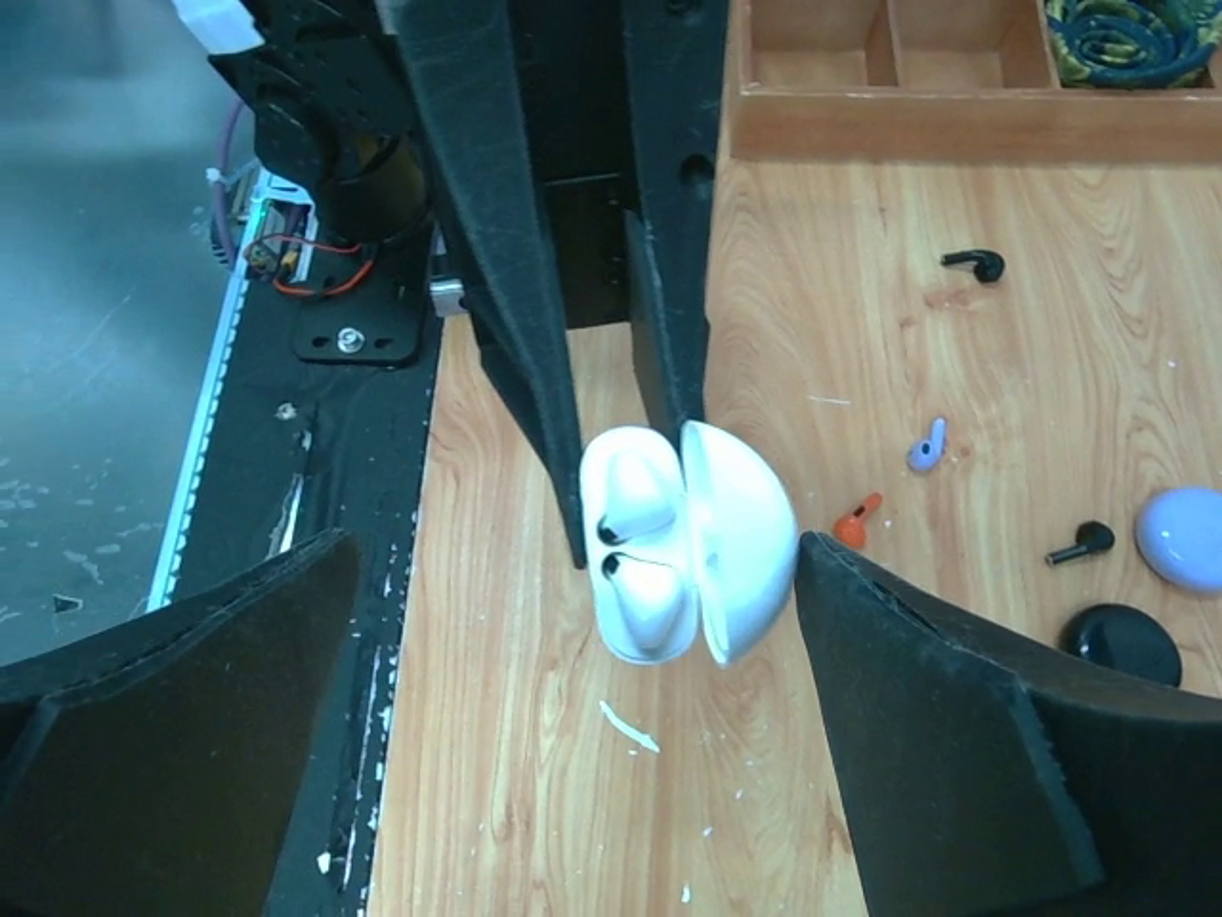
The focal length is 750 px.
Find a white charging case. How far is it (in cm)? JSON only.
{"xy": [690, 530], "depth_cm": 14.5}
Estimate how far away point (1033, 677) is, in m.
0.079
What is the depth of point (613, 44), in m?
0.148
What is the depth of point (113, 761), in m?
0.076
